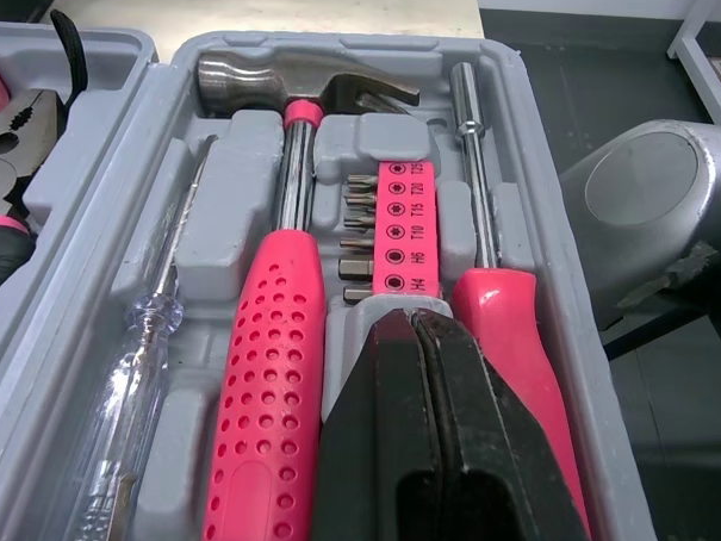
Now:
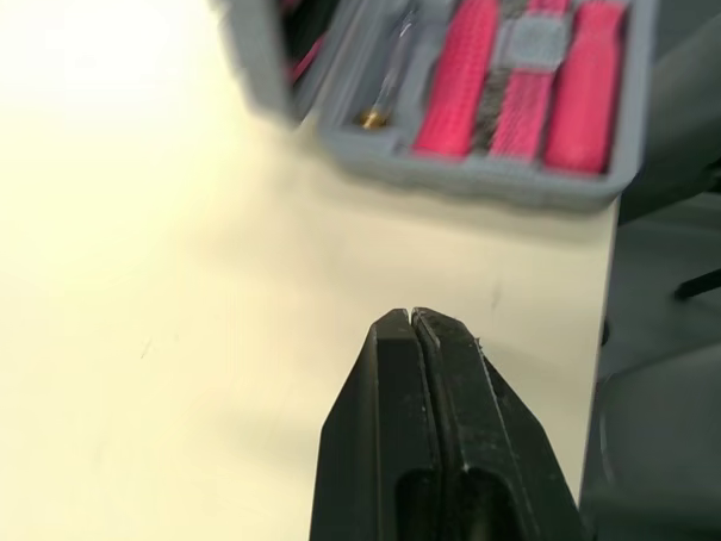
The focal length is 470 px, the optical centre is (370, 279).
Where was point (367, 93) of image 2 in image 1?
[58, 454]
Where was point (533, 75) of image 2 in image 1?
hidden
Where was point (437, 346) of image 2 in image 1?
on the gripper
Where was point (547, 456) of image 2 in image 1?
on the gripper
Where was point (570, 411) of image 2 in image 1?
out of view
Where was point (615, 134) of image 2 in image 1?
[595, 510]
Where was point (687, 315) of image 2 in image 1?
hidden
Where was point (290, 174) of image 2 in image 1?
out of view
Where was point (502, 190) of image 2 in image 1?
out of view
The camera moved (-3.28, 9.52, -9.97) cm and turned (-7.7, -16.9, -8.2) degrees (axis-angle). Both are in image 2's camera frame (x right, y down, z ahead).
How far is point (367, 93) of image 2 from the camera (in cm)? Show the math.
In image 1: (58, 454)
Lens distortion: small
With the camera's turn undone = (58, 454) rotated by (7.7, 16.9, 8.2) degrees = (222, 338)
Parallax in y = 338 - 93 = 245 px
Pixels from centre = 338 - 279 = 59 px
Depth = (focal length * move down - pixels from centre * move ahead) / parallax = (470 * 9.52 - 59 * (-9.97)) / 245 = (4474.4 - (-588.23)) / 245 = 5062.63 / 245 = 20.7 cm
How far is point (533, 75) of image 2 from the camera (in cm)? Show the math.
In image 1: hidden, so can't triangulate
Depth by eye: about 19.4 cm
